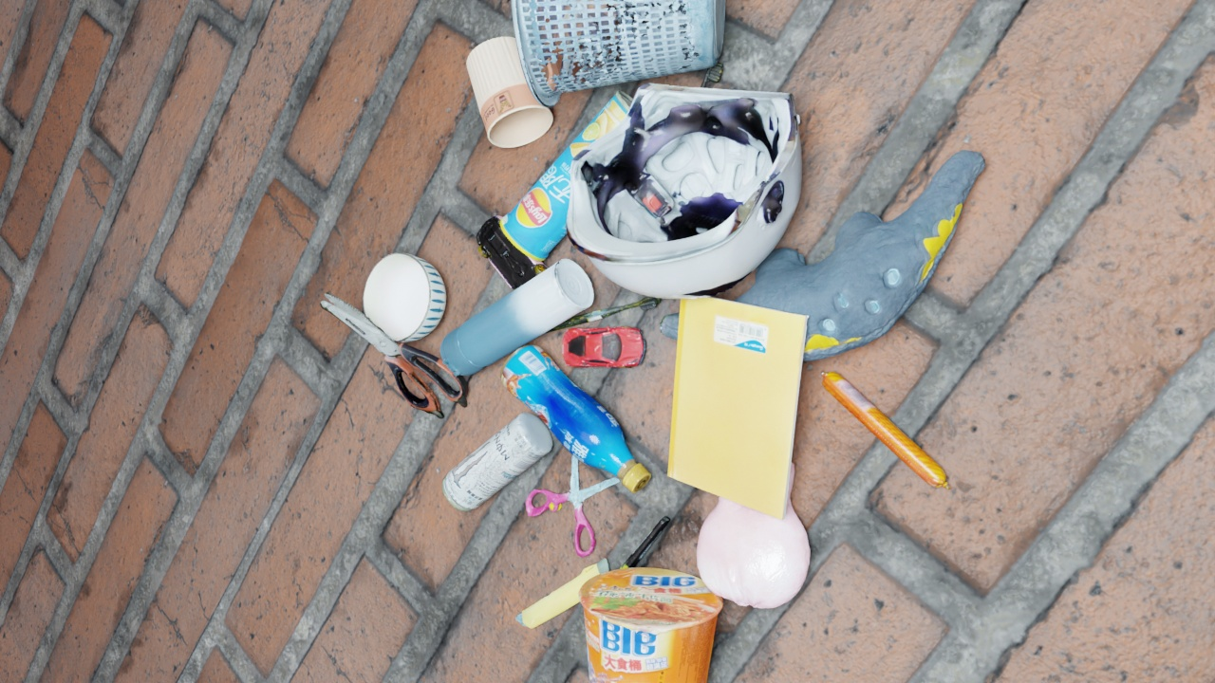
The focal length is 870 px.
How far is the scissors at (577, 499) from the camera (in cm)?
103.6
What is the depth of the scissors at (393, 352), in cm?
111.6
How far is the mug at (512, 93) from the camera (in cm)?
106.0
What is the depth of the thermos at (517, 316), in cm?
104.9
